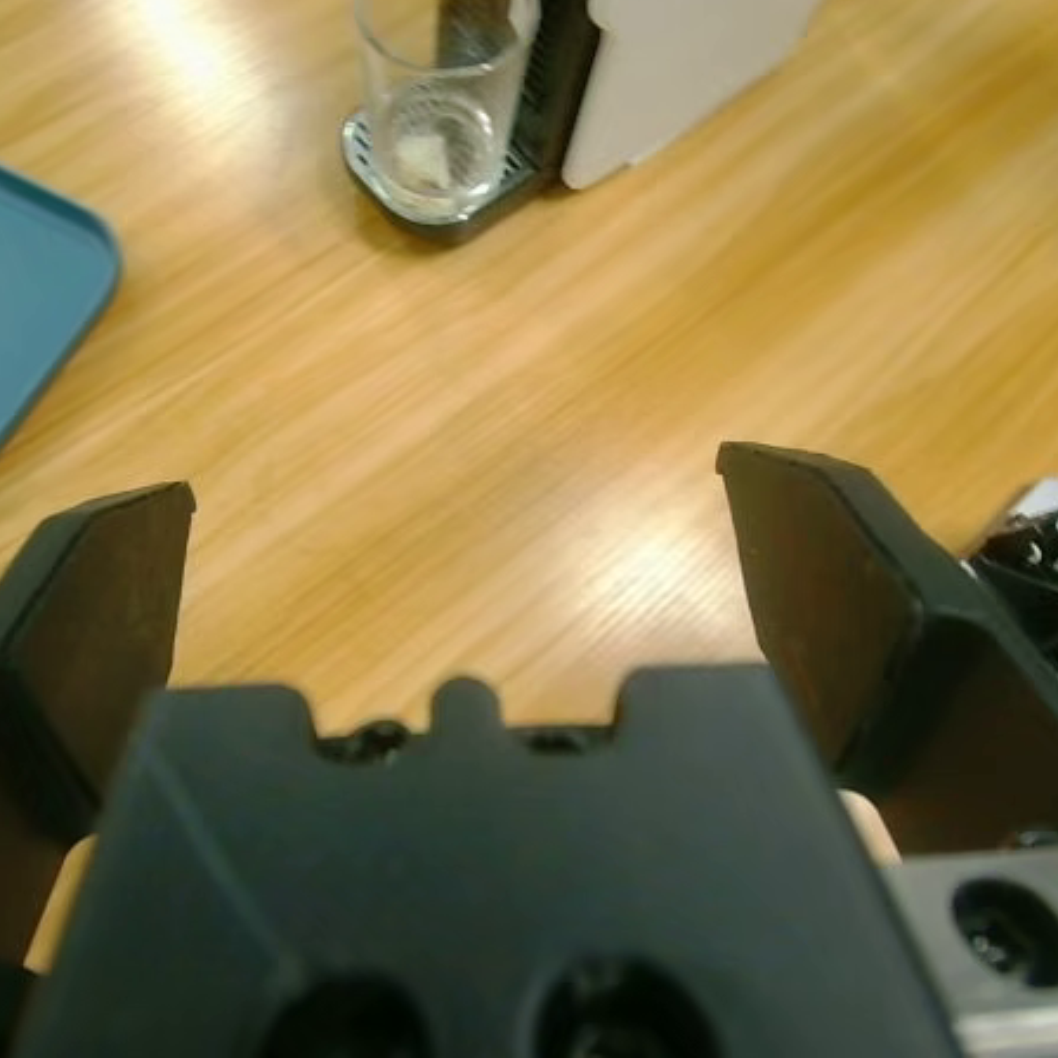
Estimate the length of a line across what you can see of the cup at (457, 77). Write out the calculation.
Actual size ≈ 6.4 cm
Endpoints: (362, 77), (523, 77)
Size in the image = 523 - 362 = 161 px
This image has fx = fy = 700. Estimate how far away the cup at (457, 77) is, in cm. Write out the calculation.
Depth = focal length · actual size / size in the image = 700 · 6.4 / 161 = 27.8 cm
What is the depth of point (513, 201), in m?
0.362
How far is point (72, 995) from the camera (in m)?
0.040
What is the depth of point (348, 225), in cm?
36.7
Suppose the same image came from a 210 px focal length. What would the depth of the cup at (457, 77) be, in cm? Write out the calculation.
Depth = focal length · actual size / size in the image = 210 · 6.4 / 161 = 8.3 cm
